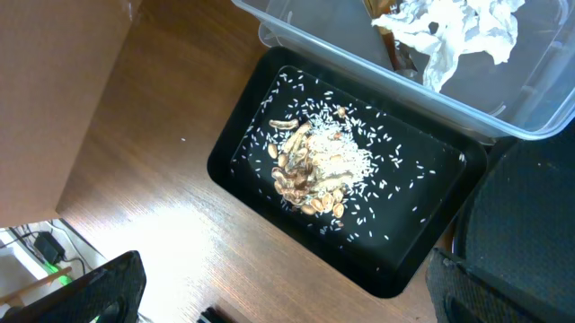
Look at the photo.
Q1. I want to know how far the black tray is from the camera. Measure in cm. Just the number.
A1. 34.0

Q2. How long is the black tray physically? Measure in cm. Just the number.
A2. 28.1

Q3. How much is the width of the black tray? Measure in cm. Just the number.
A3. 20.0

